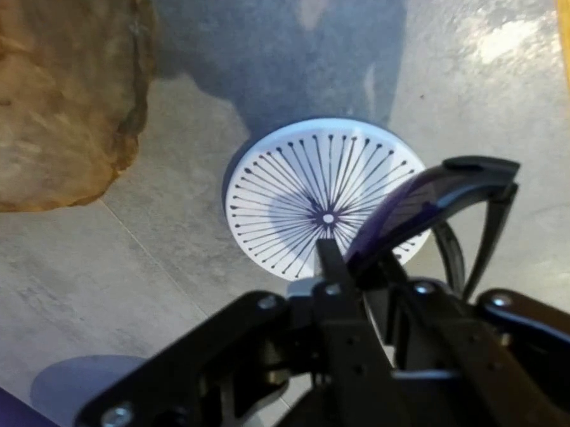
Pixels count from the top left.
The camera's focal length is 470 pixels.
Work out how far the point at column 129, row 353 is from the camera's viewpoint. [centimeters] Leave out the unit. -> 33.7
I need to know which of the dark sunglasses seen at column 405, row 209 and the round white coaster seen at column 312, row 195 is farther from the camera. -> round white coaster
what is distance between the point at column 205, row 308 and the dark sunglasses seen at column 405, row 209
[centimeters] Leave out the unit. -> 18.9
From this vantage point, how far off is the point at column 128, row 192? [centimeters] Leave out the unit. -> 24.2
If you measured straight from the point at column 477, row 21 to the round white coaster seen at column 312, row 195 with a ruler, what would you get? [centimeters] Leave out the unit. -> 9.9
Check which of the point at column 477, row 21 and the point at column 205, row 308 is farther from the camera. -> point at column 205, row 308
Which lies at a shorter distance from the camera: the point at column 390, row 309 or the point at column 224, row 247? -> point at column 390, row 309
